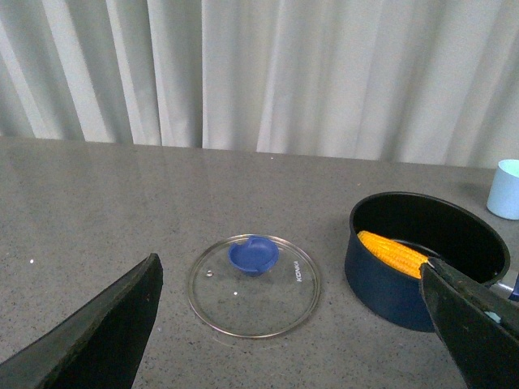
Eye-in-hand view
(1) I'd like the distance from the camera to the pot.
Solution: About 17.6 inches from the camera.
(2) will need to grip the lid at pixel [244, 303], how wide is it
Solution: 6.5 inches
